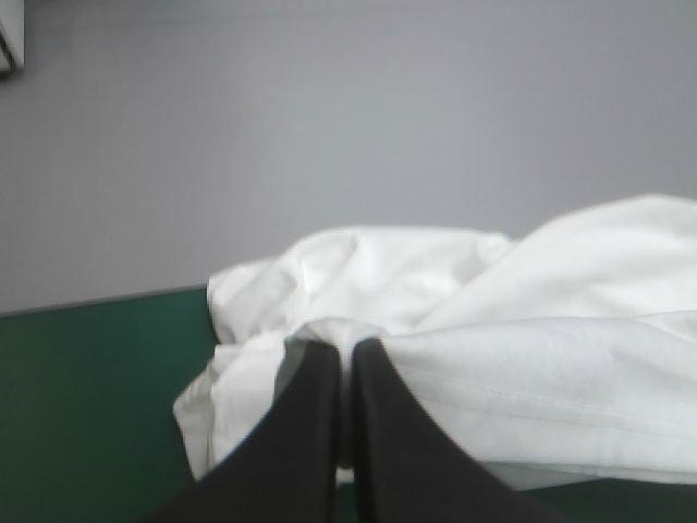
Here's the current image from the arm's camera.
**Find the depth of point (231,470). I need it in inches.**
2.7

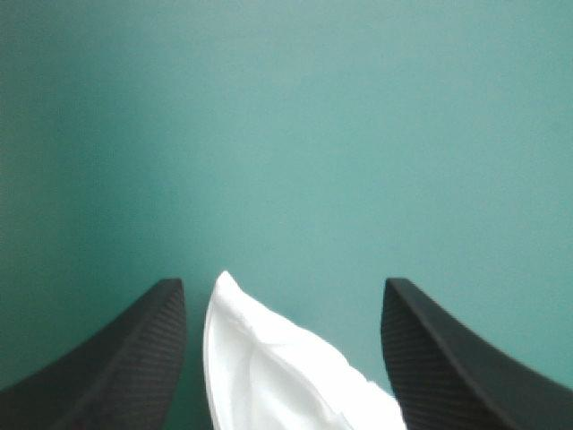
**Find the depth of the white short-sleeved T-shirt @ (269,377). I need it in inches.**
7.2

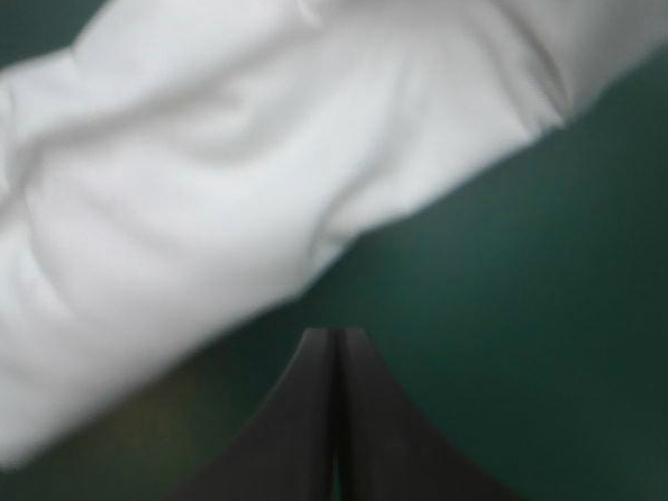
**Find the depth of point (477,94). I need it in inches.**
8.8

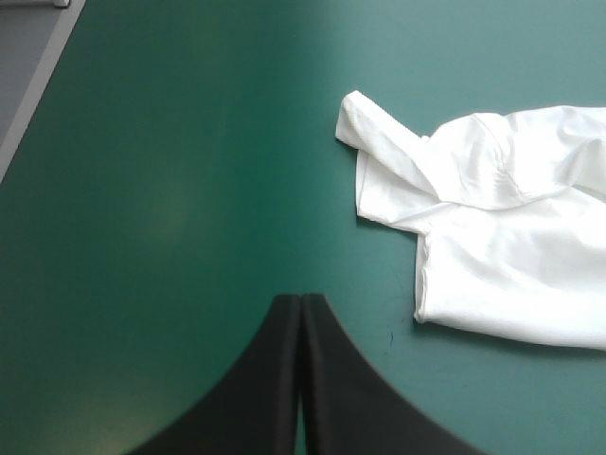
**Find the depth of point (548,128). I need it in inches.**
16.6

